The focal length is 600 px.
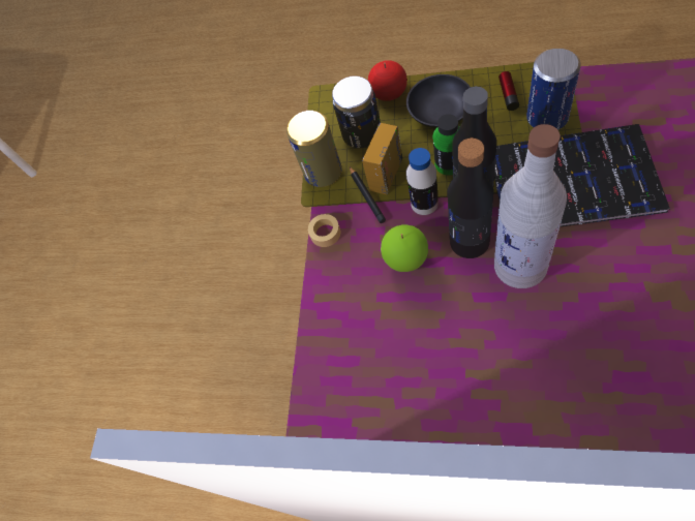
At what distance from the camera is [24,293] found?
1.827 metres

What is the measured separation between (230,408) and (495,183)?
0.955 meters

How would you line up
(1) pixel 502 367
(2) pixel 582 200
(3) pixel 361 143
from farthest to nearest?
(3) pixel 361 143 → (2) pixel 582 200 → (1) pixel 502 367

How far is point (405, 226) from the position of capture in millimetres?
872

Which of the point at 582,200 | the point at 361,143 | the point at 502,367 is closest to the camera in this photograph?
the point at 502,367

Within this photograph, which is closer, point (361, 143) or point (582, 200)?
point (582, 200)

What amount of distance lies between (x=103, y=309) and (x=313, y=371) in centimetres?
111.4

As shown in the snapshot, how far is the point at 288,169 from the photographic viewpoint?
6.117 ft

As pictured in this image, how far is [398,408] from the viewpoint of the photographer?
0.814 metres

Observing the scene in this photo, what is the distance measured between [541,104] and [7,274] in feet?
5.549

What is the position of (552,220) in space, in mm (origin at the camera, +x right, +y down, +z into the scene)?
(240, -47, 699)

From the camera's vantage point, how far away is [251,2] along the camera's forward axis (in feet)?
7.379

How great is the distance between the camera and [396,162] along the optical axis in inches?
38.21

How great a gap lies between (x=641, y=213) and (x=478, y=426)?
39.5cm

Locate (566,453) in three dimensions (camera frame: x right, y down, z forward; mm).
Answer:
(131, 115, 358)

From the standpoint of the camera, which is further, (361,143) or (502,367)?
(361,143)

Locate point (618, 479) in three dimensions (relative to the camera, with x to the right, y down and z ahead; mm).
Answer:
(158, 127, 346)

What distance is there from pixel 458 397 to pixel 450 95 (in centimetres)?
52.3

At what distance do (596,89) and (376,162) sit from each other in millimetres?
406

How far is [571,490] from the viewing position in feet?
1.240

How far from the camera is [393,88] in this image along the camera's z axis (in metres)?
1.012

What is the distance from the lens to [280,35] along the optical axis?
7.023 feet
